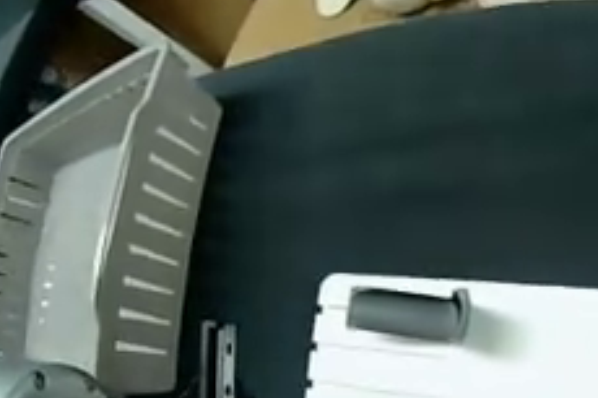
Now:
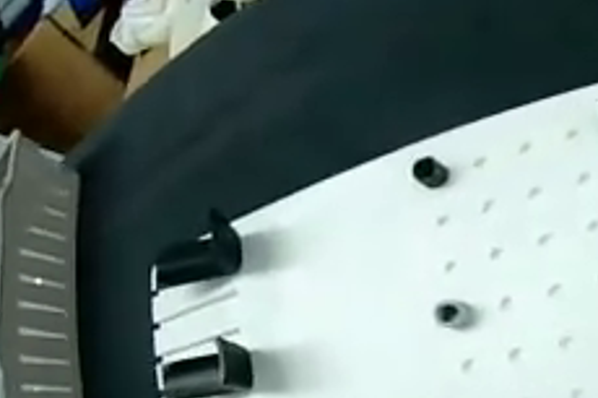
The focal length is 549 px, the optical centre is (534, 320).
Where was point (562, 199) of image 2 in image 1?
out of view
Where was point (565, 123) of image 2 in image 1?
out of view
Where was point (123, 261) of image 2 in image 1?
[269, 243]
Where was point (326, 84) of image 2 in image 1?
[595, 168]
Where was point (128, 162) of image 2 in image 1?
[297, 130]
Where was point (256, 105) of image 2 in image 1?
[497, 148]
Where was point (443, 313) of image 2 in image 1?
out of view
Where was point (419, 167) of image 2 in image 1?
out of view
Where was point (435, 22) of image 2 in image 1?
out of view
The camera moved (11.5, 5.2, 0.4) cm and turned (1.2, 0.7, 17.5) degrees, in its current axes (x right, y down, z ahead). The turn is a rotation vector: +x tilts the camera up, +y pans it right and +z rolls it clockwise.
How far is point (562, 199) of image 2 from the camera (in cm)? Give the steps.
Match in image 1: out of view, so can't triangulate
Depth ≈ 20.8 cm
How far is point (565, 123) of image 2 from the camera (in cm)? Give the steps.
Match in image 1: out of view, so can't triangulate
Depth ≈ 21.1 cm
